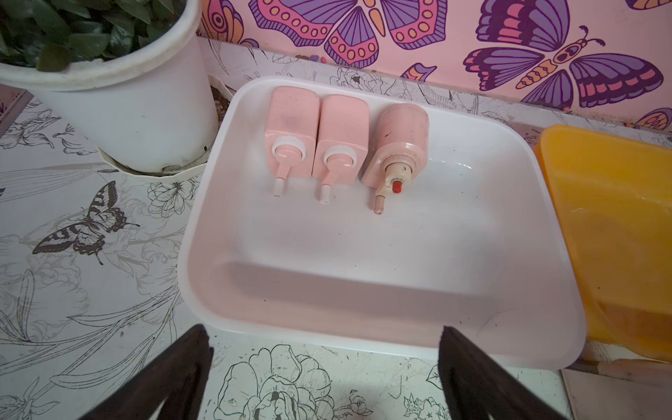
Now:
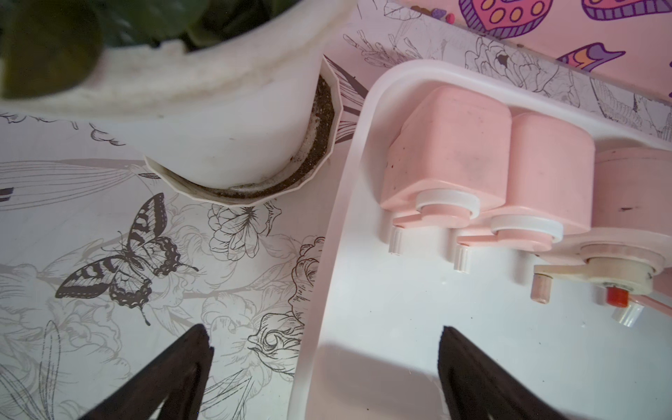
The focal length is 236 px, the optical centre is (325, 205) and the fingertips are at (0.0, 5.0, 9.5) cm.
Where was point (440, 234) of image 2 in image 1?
[314, 184]
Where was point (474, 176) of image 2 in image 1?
[291, 126]
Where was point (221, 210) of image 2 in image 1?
[157, 187]
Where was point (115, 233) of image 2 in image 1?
[79, 209]
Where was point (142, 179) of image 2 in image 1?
[100, 173]
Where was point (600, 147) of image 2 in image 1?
[382, 110]
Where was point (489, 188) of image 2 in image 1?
[301, 131]
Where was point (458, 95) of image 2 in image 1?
[286, 89]
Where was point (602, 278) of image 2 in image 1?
[389, 178]
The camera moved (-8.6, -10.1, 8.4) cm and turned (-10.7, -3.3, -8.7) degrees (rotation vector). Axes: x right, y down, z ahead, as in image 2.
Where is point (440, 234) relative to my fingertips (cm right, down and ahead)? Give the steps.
Same point in image 1: (314, 184)
Lens distortion: small
Without the rotation = (314, 184) rotated by (10.7, 3.3, 8.7) degrees = (334, 138)
Parallax in x = 334 - 440 = -106 px
Pixels from centre = 334 - 325 = 9 px
Depth = (focal length * move right - pixels from centre * move ahead) / parallax = (236 * (-8.6) - 9 * 8.4) / (-106) = (-2029.6 - 75.6) / (-106) = -2105.2 / (-106) = 19.9 cm
Right of the camera ~ 9.8 cm
Down from the camera ~ 2.3 cm
Offset = (right, down, depth) - fingertips = (9.8, 2.3, 19.9) - (0.0, 5.0, 9.5) = (9.8, -2.7, 10.4) cm
Between the fingers? no
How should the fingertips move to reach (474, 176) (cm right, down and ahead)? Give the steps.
Same point in image 1: (291, 126)
Lens distortion: small
Without the rotation = (291, 126) rotated by (10.7, 3.3, 8.7) degrees = (319, 70)
Parallax in x = 319 - 474 = -155 px
Pixels from centre = 319 - 325 = -6 px
Depth = (focal length * move right - pixels from centre * move ahead) / parallax = (236 * (-8.6) - (-6) * 8.4) / (-155) = (-2029.6 - (-50.4)) / (-155) = -1979.2 / (-155) = 12.8 cm
Right of the camera = (x - centre x) * depth / focal length = (474 - 325) * 12.8 / 236 = 8.1 cm
Down from the camera = (y - centre y) * depth / focal length = (176 - 205) * 12.8 / 236 = -1.6 cm
Offset = (right, down, depth) - fingertips = (8.1, -1.6, 12.8) - (0.0, 5.0, 9.5) = (8.1, -6.6, 3.3) cm
Between the fingers? no
